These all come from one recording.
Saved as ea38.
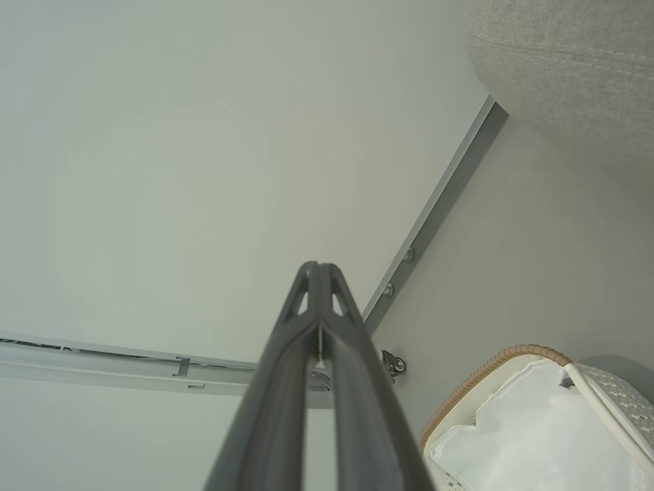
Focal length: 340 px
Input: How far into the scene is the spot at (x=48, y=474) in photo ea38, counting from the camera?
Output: 50.5 cm
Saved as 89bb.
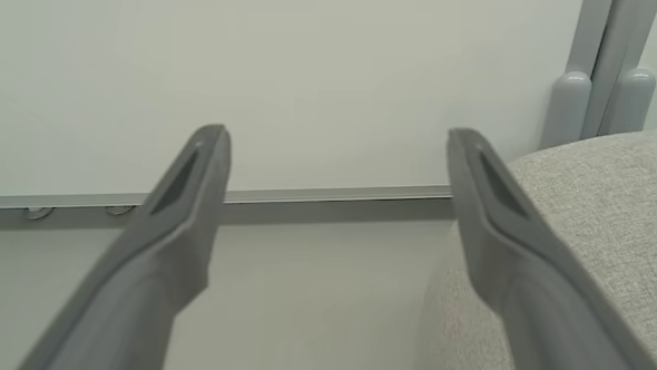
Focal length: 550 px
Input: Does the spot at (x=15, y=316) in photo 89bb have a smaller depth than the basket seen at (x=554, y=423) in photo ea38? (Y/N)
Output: N
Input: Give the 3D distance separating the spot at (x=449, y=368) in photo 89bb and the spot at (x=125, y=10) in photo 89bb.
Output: 42.1 cm
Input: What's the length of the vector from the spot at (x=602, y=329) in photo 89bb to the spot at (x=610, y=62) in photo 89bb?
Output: 56.9 cm
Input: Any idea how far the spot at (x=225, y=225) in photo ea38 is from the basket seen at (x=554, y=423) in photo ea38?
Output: 59.3 cm
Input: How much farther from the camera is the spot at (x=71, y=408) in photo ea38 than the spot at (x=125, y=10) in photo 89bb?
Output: 8.9 cm
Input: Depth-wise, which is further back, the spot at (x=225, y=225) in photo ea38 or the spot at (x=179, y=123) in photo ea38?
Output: The spot at (x=225, y=225) in photo ea38
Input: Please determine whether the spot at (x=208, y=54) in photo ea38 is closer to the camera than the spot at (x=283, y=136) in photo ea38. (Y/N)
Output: Y
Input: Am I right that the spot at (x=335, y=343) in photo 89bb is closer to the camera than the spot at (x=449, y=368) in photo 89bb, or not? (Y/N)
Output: N
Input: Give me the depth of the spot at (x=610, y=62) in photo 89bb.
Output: 55.5 cm
